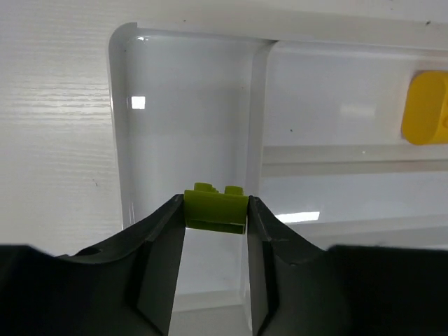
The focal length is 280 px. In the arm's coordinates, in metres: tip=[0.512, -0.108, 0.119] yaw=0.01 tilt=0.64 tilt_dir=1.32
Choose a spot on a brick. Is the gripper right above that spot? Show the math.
Brick: at (216, 208)
Where the gripper would land: (212, 201)
Error right in the picture ≈ 0.000 m
Error up in the picture ≈ 0.000 m
Picture right, in the arm's axes = (cos(yaw), sin(yaw)) = (cos(0.01), sin(0.01)) = (1.000, 0.010)
Picture up, in the arm's axes = (-sin(yaw), cos(yaw)) = (-0.010, 1.000)
Move = error right × picture right + error up × picture up = 0.000 × (1.000, 0.010) + 0.000 × (-0.010, 1.000) = (0.000, 0.000) m
Goal = tip + move = (0.512, -0.108) + (0.000, 0.000) = (0.512, -0.108) m
Distance to move = √(0.000² + 0.000²) = 0.000 m
Lined up (within 0.02 m)? 0.000 < 0.02, so yes
